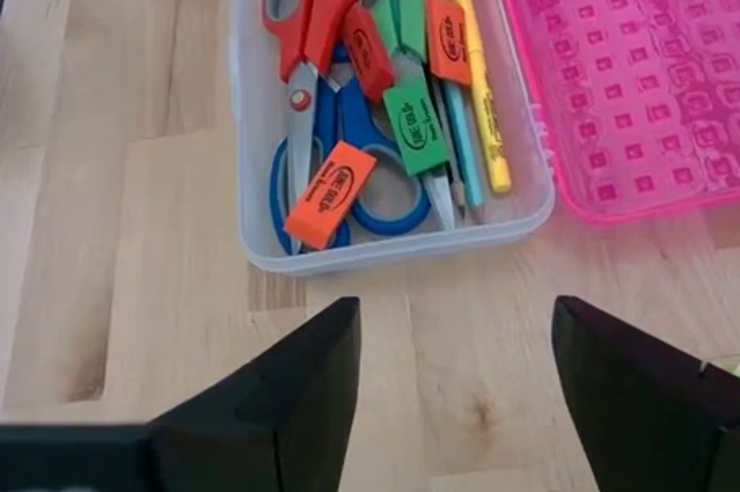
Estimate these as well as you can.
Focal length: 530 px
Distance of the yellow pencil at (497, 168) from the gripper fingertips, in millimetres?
146 millimetres.
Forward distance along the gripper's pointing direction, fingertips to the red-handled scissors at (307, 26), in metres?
0.197 metres.
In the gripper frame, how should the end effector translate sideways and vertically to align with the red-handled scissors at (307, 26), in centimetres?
Left 6.1 centimetres, up 5.7 centimetres.
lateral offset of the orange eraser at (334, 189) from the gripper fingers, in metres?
Left 0.042 metres.
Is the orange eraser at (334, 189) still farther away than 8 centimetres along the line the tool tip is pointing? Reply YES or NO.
YES.
